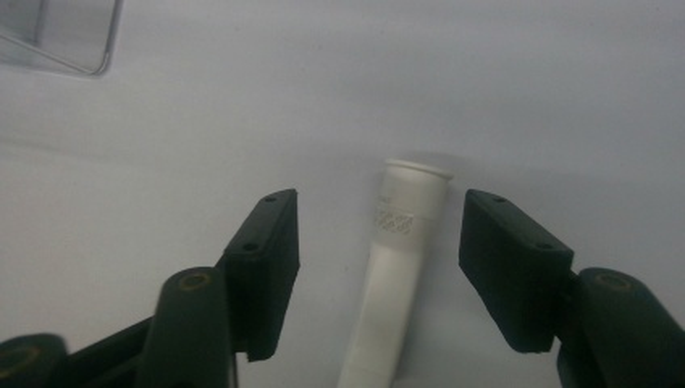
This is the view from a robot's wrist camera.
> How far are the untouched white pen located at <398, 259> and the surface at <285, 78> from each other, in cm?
About 9.3 cm
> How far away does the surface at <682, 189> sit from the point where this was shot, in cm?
About 12.9 cm
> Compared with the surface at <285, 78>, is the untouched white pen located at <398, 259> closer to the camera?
Yes
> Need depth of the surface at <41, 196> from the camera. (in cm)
About 17.5 cm
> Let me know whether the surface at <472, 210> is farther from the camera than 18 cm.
No
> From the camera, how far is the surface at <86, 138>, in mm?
About 172 mm
